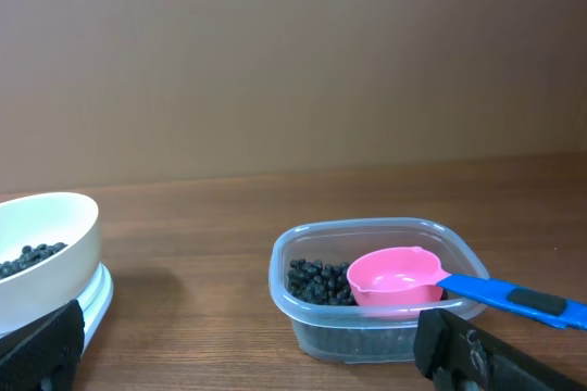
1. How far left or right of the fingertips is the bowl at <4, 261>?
272 mm left or so.
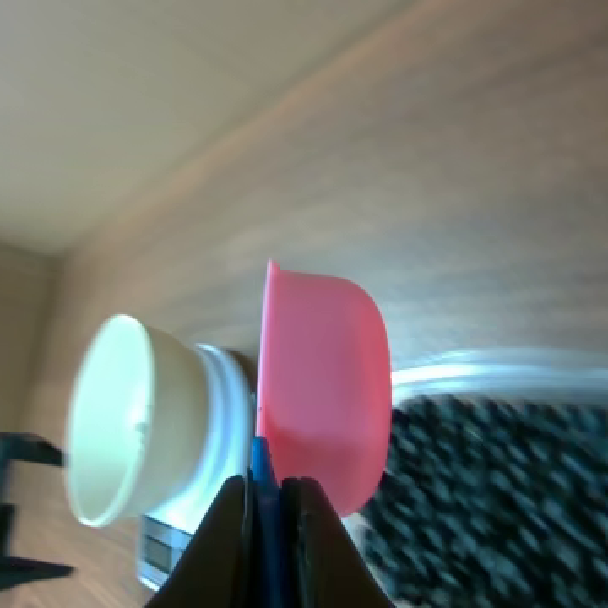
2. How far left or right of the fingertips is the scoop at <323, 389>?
11 mm right or so.
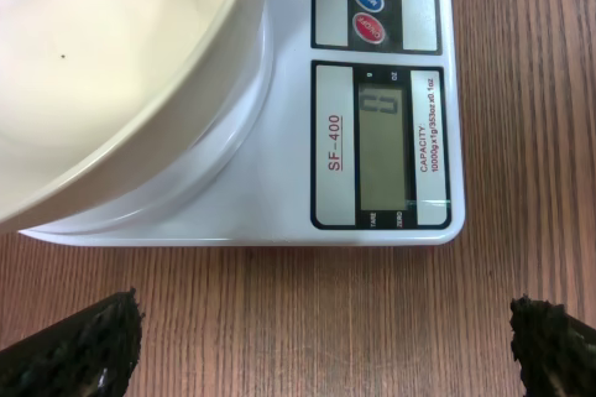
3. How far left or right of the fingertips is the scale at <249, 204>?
32 mm left or so.
